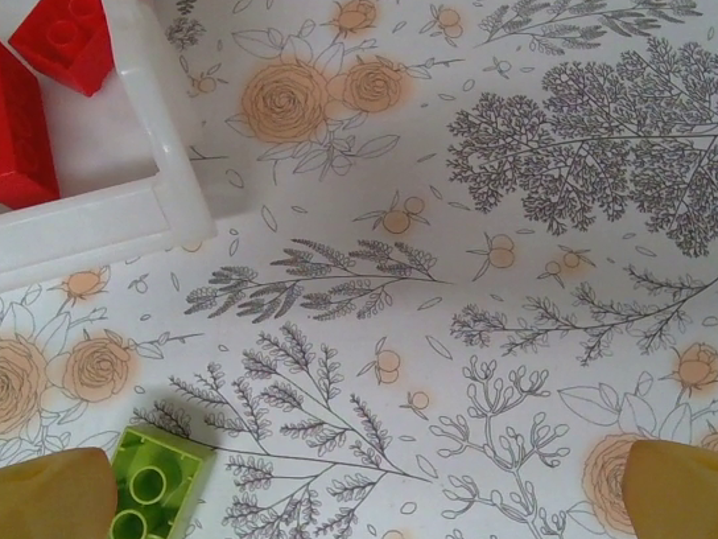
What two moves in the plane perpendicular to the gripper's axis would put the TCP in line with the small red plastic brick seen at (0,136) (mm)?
left 142 millimetres, up 37 millimetres
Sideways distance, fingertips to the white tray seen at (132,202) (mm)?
left 83 millimetres
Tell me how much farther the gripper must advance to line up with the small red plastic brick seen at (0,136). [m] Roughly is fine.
0.13 metres
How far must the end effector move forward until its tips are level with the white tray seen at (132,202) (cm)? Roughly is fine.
11 centimetres
